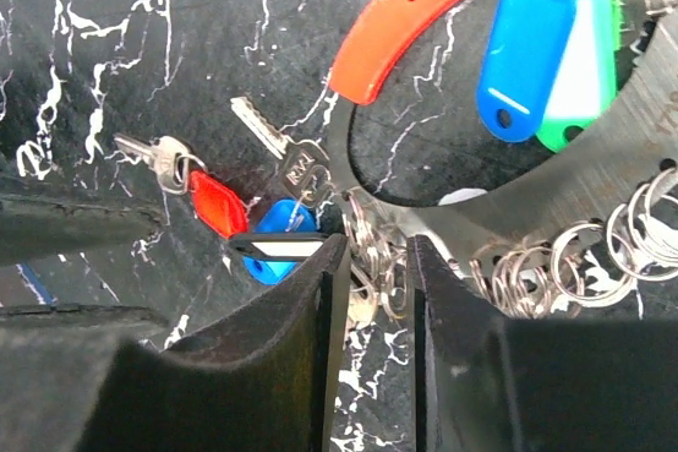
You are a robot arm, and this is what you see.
If the photo were mistakenly rotated 180 degrees and then flipped top-to-bottom, which side of centre would the red-tagged key at (x=219, y=207) be on, left or right?
=> right
Which side, left or right, should the arm veer to deliberately nudge the red-tagged key at (x=219, y=207)?
=> left
